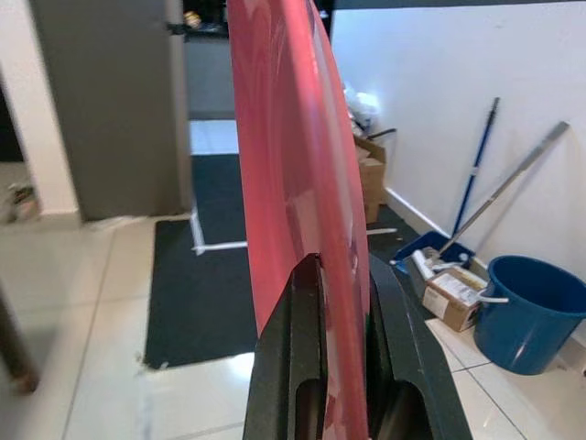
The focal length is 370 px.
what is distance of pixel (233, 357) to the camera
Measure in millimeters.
1056 mm
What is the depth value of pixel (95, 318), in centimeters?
114.1 cm
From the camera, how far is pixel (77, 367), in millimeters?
995 mm
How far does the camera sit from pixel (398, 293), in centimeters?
8.1 cm
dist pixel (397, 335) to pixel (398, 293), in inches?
0.5 in
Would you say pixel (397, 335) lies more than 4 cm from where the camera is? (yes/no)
yes
